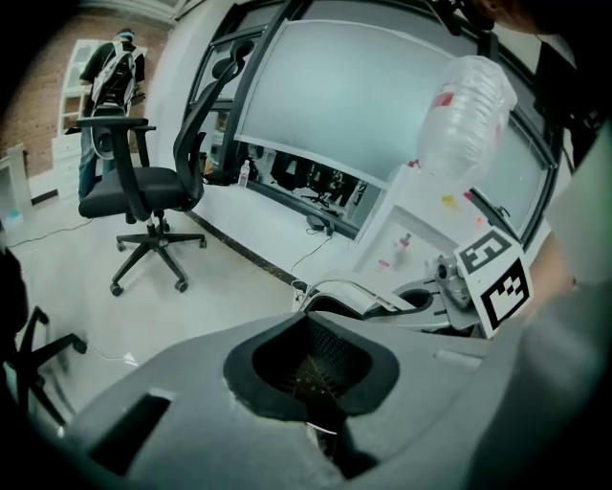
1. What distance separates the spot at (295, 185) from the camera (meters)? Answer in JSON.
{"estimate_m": 1.117}
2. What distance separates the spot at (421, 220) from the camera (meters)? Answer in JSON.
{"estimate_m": 0.295}
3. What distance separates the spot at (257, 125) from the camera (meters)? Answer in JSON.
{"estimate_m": 0.957}
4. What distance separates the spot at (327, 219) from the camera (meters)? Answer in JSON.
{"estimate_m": 1.007}
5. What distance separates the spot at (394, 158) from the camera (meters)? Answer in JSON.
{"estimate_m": 0.746}
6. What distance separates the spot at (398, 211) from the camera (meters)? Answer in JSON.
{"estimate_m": 0.316}
